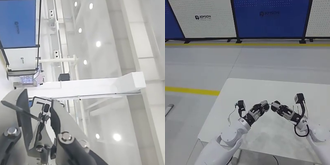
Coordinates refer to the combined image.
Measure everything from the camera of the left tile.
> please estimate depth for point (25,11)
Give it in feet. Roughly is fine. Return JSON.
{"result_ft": 7}
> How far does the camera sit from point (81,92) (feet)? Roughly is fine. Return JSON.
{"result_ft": 10}
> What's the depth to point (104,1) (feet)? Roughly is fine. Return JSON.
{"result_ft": 13}
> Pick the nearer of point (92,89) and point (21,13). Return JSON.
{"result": "point (21,13)"}
